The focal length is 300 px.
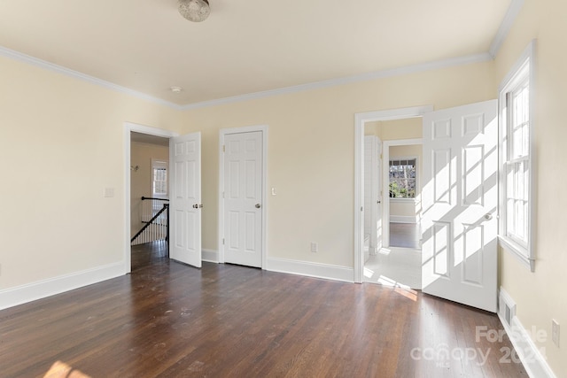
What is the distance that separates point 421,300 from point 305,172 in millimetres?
2084

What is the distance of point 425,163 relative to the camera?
3301 millimetres

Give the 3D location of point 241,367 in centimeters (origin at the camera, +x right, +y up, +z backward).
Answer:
(-29, -121, -202)

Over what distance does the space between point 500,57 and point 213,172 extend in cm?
394

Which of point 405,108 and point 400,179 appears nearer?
point 405,108

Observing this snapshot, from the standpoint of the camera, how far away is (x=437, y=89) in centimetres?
339

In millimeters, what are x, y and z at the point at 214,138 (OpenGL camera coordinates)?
(-1122, 825, -4863)

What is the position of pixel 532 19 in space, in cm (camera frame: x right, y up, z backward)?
(170, 116, -203)

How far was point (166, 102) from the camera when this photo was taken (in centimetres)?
482

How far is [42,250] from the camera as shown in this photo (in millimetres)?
3303

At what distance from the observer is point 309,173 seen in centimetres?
411

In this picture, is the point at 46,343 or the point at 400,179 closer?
the point at 46,343

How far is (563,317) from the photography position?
1.54 metres

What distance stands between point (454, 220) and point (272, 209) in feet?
7.64

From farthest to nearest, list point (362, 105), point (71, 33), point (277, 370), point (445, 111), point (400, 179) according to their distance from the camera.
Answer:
point (400, 179), point (362, 105), point (445, 111), point (71, 33), point (277, 370)

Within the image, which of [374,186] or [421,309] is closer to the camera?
[421,309]

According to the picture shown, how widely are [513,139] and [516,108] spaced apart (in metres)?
0.27

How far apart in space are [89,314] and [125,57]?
2635 mm

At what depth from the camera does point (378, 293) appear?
343 cm

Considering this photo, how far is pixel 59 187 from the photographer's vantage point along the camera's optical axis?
3.45 m

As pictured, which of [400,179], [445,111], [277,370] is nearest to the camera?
[277,370]

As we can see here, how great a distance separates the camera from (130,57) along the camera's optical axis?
3.19 meters

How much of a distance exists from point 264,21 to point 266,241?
2.89 meters
